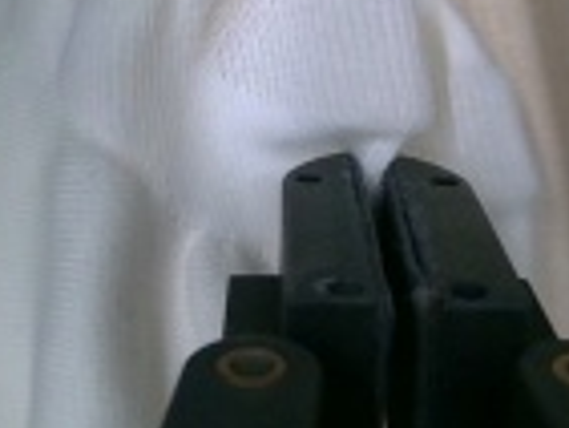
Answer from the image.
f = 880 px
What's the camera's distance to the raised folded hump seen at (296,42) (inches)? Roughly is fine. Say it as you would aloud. four inches
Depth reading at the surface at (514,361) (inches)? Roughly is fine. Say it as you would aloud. three inches
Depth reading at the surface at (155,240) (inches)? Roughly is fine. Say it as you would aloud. four inches
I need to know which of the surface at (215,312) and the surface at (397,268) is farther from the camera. the surface at (215,312)
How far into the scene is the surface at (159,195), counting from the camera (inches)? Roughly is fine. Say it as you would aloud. four inches
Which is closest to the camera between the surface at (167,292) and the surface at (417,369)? the surface at (417,369)
